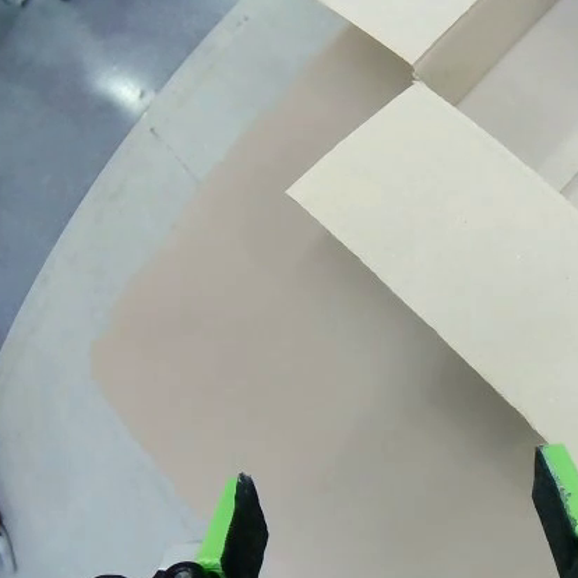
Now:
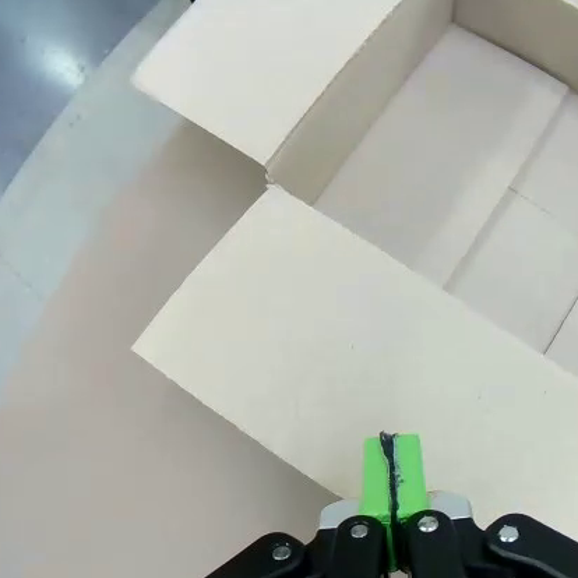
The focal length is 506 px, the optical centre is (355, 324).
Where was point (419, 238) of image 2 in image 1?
[543, 147]
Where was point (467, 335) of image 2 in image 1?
[561, 223]
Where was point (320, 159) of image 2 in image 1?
[463, 68]
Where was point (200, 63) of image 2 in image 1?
out of view
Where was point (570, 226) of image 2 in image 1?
out of view
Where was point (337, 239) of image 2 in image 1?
[465, 130]
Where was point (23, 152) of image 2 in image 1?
[188, 47]
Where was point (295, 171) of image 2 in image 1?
[440, 74]
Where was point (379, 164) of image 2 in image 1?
[516, 80]
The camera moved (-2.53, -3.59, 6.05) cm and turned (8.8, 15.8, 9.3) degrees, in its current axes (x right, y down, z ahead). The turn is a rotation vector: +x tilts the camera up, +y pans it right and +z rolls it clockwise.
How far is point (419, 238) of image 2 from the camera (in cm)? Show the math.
In image 1: (543, 147)
Lens distortion: too large to triangulate
Depth ≈ 39.0 cm
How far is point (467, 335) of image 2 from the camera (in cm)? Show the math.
In image 1: (561, 223)
Lens distortion: too large to triangulate
Depth ≈ 27.9 cm
